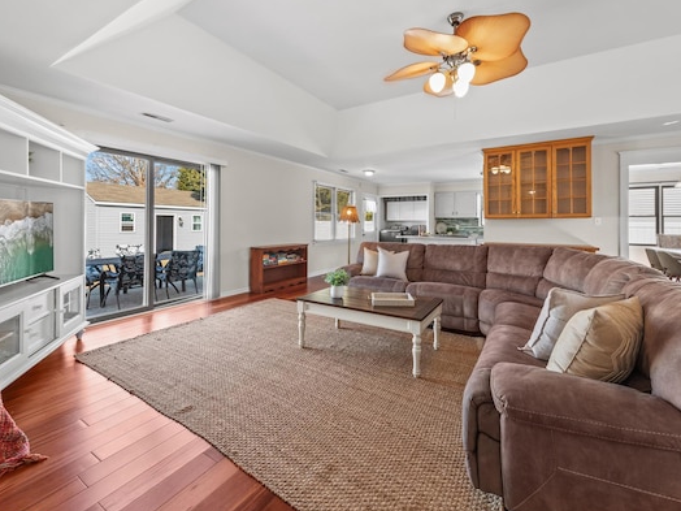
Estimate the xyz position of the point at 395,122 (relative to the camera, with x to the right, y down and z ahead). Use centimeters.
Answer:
(86, -204, 464)

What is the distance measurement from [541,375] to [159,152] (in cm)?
464

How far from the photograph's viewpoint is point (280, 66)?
375cm

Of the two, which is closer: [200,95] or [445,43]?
[445,43]

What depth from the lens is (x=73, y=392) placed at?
7.78ft

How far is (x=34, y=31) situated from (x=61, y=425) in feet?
8.24

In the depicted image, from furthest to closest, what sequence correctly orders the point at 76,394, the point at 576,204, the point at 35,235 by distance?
1. the point at 576,204
2. the point at 35,235
3. the point at 76,394

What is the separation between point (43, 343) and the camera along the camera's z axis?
2737 mm

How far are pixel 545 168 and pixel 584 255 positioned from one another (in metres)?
1.98

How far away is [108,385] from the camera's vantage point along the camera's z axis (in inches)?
96.5

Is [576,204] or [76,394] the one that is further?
[576,204]

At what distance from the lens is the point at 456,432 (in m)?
1.82

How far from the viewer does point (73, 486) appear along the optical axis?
5.13 feet

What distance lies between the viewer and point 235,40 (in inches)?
128

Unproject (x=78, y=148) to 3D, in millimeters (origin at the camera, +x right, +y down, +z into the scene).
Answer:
(-2408, -1005, 3022)

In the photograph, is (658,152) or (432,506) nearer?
(432,506)

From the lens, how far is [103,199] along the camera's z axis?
3.99m

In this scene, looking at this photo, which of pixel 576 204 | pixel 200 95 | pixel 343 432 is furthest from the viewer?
pixel 576 204

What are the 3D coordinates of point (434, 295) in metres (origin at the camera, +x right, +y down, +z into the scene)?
(1.07, 0.43, 3.52)

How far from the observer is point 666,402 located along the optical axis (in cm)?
109

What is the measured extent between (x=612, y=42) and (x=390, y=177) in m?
4.95

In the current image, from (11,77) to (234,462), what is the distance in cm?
359

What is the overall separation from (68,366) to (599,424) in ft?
11.6
